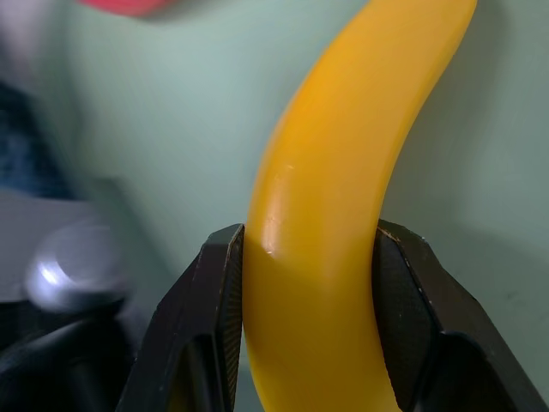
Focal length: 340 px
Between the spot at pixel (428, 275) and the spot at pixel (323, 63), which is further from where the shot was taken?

The spot at pixel (323, 63)

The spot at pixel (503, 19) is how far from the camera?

Around 9.5 cm

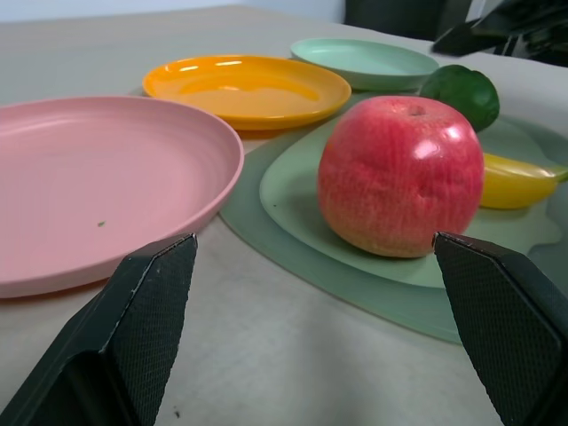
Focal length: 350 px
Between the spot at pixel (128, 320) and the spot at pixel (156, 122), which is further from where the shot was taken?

The spot at pixel (156, 122)

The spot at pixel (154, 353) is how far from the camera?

Around 7.3 cm

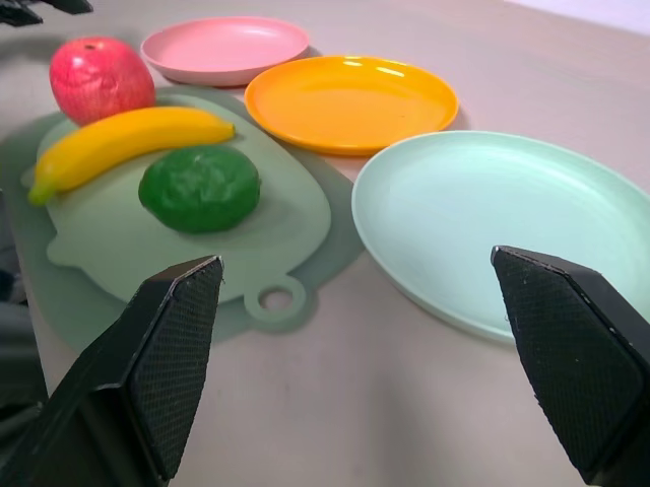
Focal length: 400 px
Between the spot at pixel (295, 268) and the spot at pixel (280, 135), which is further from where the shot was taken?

The spot at pixel (280, 135)

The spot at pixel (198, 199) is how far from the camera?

Around 22.9 cm

